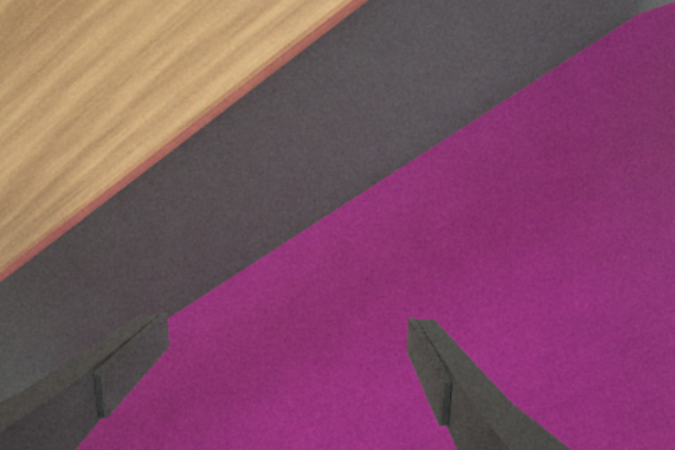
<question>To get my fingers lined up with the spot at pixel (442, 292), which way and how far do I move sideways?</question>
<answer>right by 13.1cm</answer>
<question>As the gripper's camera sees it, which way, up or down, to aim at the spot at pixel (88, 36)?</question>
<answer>up</answer>
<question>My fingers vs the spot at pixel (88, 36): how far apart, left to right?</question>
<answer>left by 11.2cm</answer>
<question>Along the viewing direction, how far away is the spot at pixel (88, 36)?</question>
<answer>roughly 19.6cm</answer>
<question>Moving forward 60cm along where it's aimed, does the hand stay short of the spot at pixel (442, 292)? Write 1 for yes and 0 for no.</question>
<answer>0</answer>
